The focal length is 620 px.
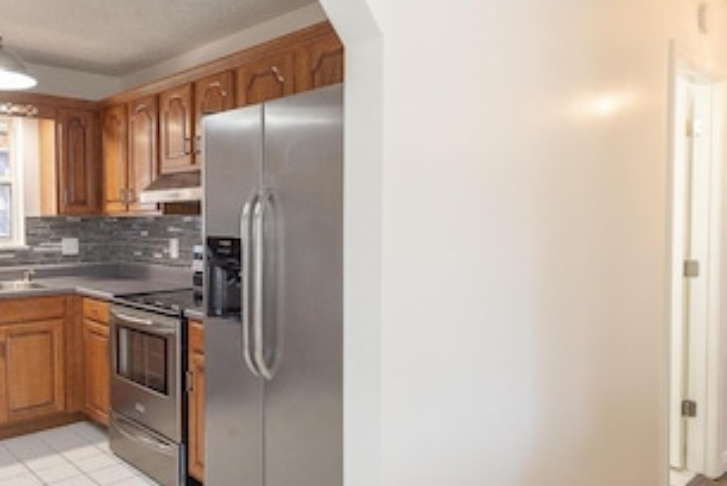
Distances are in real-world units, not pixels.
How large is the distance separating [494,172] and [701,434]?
98.3 inches

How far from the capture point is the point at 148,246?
14.7ft

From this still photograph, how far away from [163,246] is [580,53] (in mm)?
3105

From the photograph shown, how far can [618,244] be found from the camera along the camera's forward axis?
8.26 feet

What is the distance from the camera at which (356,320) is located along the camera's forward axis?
5.09 feet

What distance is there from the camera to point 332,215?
188 centimetres

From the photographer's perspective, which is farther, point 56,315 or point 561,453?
point 56,315

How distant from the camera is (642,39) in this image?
264 cm

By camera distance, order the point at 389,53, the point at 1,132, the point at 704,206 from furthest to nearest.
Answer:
the point at 1,132 → the point at 704,206 → the point at 389,53

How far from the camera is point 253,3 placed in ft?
10.6

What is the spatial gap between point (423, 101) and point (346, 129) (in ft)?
0.68

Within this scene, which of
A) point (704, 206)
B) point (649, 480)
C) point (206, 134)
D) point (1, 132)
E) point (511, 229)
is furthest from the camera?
point (1, 132)

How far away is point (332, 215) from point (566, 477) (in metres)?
1.24

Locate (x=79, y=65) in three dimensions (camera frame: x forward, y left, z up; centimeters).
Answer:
(428, 209, 130)

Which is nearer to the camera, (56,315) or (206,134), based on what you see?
(206,134)

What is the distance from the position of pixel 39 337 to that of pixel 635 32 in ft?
11.6

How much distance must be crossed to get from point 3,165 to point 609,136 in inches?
152

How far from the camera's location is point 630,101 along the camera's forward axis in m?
2.56

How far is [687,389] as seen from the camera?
3.56m

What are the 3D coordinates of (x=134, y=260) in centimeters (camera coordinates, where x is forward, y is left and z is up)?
(455, 178, -14)

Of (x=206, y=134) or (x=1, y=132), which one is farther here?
(x=1, y=132)

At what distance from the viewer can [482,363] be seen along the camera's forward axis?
1853 millimetres

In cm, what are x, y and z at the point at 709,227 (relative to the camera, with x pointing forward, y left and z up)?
(342, -168, 8)
